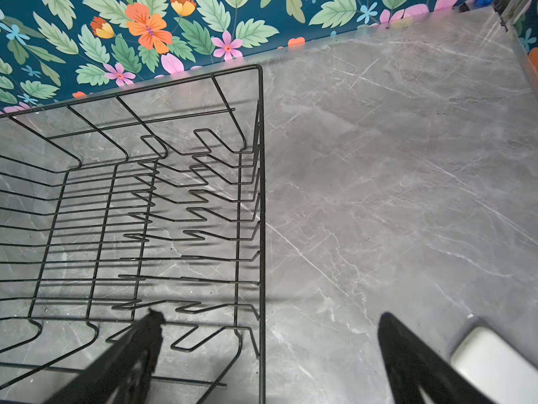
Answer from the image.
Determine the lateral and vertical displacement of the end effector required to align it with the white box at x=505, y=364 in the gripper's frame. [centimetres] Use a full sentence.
The in-plane displacement from the gripper axis to the white box at x=505, y=364 amounts to 23 centimetres to the right and 15 centimetres down.
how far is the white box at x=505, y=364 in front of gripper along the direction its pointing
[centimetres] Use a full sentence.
The along-axis distance from the fingertips to the white box at x=505, y=364 works out to 6 centimetres.
